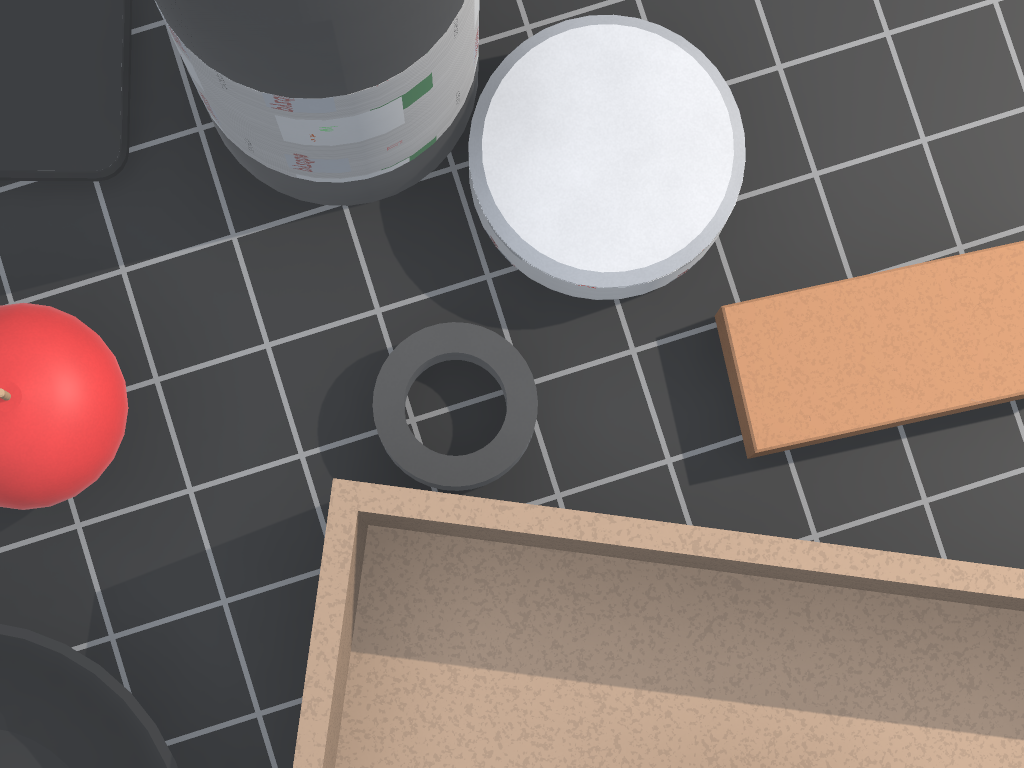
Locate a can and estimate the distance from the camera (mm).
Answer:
[605,156], 789 mm

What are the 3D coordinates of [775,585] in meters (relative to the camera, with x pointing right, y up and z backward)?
(0.082, -0.063, -0.808)

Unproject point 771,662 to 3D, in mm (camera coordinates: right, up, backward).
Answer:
(81, -87, -805)

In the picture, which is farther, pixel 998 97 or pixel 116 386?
pixel 998 97

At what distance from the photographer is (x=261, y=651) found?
2.645ft

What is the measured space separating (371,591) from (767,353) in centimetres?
14.3

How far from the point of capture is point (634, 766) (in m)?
0.801

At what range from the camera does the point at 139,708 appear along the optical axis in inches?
30.25

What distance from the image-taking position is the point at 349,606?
75.9 cm

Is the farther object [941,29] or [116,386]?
[941,29]

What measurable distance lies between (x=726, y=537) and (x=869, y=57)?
0.183 m

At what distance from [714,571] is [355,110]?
0.206 m

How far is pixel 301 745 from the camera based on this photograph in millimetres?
729

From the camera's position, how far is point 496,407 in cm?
81.6

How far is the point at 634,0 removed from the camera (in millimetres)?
831

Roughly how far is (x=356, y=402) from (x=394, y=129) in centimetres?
11.7

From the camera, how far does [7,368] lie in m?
0.758
